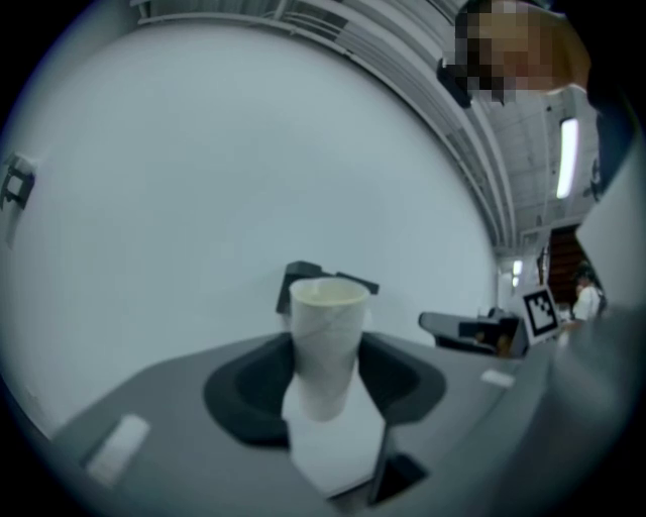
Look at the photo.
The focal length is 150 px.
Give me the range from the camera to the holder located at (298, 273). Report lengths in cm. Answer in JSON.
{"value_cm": 22.0}
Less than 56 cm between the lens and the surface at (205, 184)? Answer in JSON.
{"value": true}
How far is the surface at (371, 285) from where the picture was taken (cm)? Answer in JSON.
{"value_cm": 28.8}
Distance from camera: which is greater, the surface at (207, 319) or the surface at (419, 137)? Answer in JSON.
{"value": "surface at (419, 137)"}
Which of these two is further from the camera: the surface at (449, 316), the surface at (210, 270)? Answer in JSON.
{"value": "surface at (210, 270)"}
